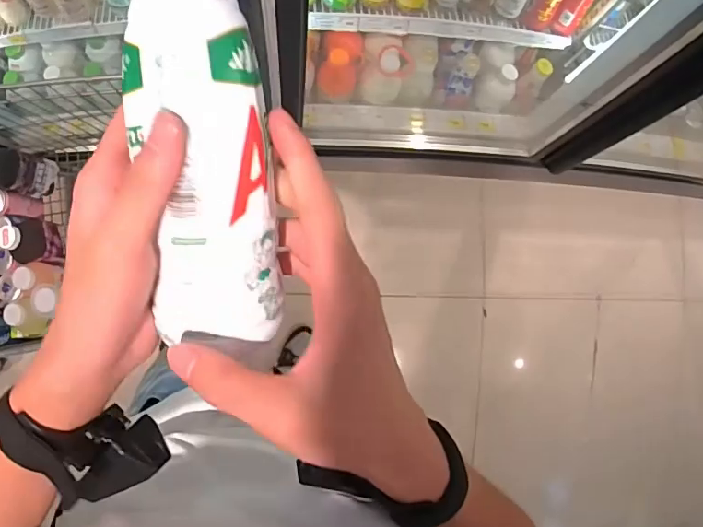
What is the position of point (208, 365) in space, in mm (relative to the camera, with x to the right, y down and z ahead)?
(-58, 42, 224)

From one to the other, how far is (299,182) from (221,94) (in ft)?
0.156

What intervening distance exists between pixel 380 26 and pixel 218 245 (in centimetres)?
89.5

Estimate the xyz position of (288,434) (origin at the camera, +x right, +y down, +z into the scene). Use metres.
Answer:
(-0.024, 0.072, 0.231)

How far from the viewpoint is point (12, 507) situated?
10.74 inches

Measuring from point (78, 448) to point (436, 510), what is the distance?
0.661 ft

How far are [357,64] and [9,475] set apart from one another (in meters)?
1.008

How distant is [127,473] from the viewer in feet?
0.919

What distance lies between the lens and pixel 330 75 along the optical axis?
1096mm

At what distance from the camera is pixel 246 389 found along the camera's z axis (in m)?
0.223

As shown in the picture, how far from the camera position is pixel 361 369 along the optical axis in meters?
0.243

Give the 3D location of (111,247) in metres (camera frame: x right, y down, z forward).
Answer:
(-0.097, -0.007, 0.216)

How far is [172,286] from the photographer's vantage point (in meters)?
0.244

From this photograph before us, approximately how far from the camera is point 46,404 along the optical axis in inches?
9.70

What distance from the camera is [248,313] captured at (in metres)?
0.251

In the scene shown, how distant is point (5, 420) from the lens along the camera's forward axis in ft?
0.819
